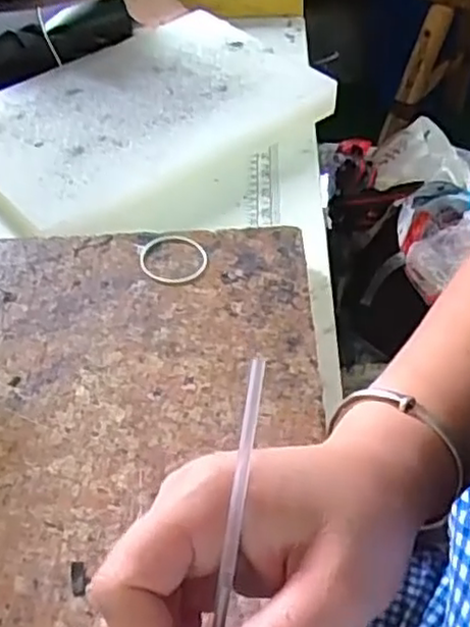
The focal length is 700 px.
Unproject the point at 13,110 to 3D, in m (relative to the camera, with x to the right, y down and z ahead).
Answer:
(-0.185, -0.170, 0.589)

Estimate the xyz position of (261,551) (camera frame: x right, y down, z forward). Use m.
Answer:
(0.008, 0.071, 0.207)

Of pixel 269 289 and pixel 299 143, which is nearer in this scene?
pixel 269 289

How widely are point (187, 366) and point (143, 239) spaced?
117mm

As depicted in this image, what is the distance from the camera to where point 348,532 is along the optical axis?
0.20 m

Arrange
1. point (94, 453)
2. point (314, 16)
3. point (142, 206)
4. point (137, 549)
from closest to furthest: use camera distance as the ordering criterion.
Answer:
point (137, 549)
point (94, 453)
point (142, 206)
point (314, 16)

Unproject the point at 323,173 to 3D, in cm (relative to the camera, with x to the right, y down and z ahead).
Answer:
(11.5, -18.0, 90.8)

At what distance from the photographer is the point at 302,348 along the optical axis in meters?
0.42

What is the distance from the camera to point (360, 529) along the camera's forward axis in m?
0.21

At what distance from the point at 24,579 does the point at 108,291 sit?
0.19 metres

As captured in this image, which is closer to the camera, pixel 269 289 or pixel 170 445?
pixel 170 445

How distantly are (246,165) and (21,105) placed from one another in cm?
19.7

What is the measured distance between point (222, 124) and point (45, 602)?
40.3 cm

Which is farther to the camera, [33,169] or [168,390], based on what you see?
[33,169]

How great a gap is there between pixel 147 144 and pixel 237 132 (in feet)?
0.26

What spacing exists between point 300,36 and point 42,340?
0.46 m

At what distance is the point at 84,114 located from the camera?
583mm

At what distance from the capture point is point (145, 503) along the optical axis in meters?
0.35

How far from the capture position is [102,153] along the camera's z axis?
1.806 feet

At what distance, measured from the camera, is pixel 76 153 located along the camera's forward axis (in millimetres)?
550

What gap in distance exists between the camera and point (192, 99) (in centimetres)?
59.7

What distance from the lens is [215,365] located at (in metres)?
0.41

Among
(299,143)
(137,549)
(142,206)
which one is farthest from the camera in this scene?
(299,143)
